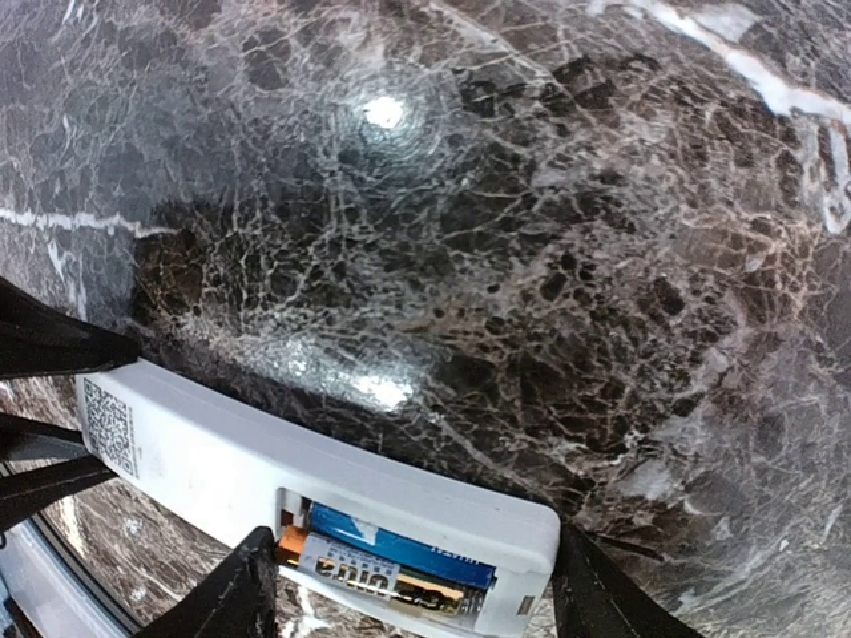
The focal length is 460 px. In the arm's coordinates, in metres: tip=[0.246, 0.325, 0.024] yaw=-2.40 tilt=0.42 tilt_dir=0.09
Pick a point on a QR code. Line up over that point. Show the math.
QR code: at (108, 412)
Going straight down, the gripper lands at: (414, 550)
Gap right in the picture ≈ -0.095 m
Gap up in the picture ≈ 0.021 m
Picture right, in the arm's axes = (cos(yaw), sin(yaw)) = (cos(-2.40), sin(-2.40)) = (-0.737, -0.675)
Picture up, in the arm's axes = (-sin(yaw), cos(yaw)) = (0.675, -0.737)
Move = gap right × picture right + gap up × picture up = -0.095 × (-0.737, -0.675) + 0.021 × (0.675, -0.737) = (0.084, 0.049) m
Goal = tip + move = (0.246, 0.325) + (0.084, 0.049) = (0.330, 0.374) m
Distance to move = √(0.084² + 0.049²) = 0.097 m
Lined up already (within 0.02 m)? 0.097 ≥ 0.02, so no
